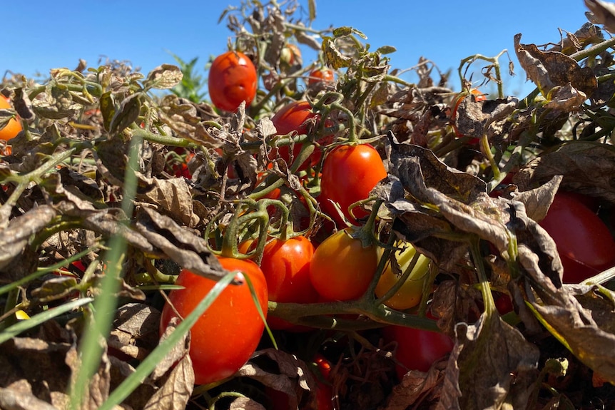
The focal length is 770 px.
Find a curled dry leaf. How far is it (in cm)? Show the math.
Location: (457, 212)
Endpoints: (390, 168), (560, 264)
Size in the image = √((560 - 390)² + (264 - 168)²) = 195 px
Physical size ≈ 10.4 cm
Distance = focal length · physical size / size in the image = 770 · 10.4 / 195 = 41.1 cm
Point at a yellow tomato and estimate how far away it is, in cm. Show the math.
Location: (409, 284)
Endpoints: (392, 307), (416, 250)
Size in the image = √((416 - 392)² + (307 - 250)²) = 62 px
Physical size ≈ 3.9 cm
Distance = focal length · physical size / size in the image = 770 · 3.9 / 62 = 48.4 cm
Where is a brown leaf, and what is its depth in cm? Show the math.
Location: (178, 243)
Endpoints: (135, 211), (223, 275)
Size in the image = √((223 - 135)² + (275 - 211)²) = 109 px
Physical size ≈ 5.4 cm
Distance = focal length · physical size / size in the image = 770 · 5.4 / 109 = 38.1 cm
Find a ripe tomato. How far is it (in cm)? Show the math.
Location: (220, 321)
Endpoints: (210, 382), (230, 258)
Size in the image = √((230 - 210)² + (382 - 258)²) = 126 px
Physical size ≈ 6.9 cm
Distance = focal length · physical size / size in the image = 770 · 6.9 / 126 = 42.2 cm
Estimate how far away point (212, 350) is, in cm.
41.7
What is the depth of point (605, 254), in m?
0.487
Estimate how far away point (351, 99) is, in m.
0.597
